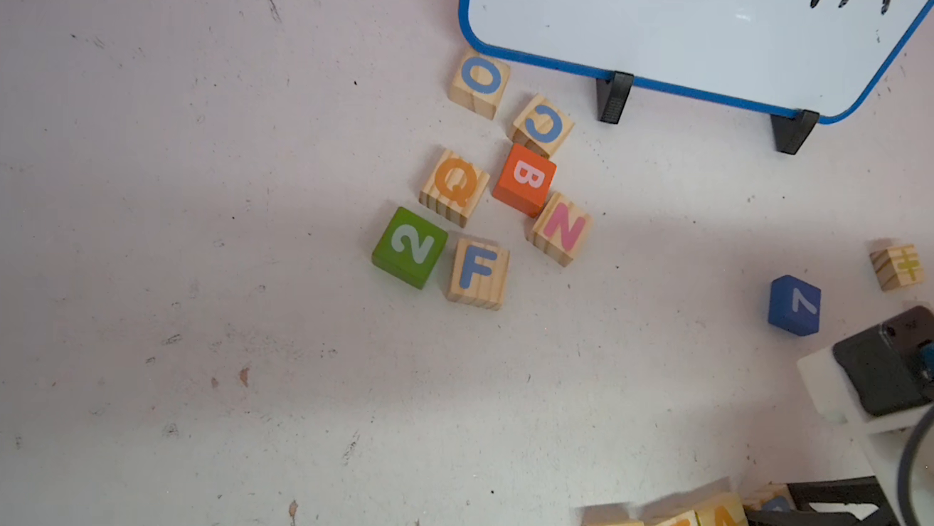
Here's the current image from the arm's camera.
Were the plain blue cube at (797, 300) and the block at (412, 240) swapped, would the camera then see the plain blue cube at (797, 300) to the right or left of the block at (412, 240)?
left
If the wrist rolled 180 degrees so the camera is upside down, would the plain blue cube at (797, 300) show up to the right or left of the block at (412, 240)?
left
